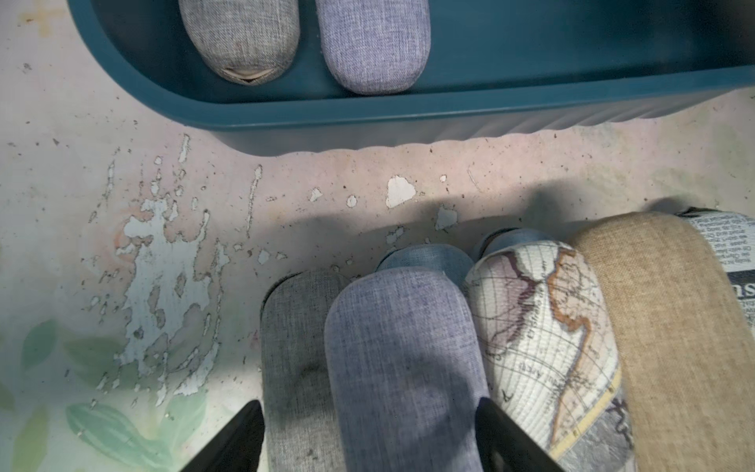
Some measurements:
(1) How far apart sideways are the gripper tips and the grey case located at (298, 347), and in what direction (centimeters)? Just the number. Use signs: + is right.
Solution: -4
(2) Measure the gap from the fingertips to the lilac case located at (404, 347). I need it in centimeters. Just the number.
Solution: 2
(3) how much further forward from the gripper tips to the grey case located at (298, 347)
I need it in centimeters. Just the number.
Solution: 4
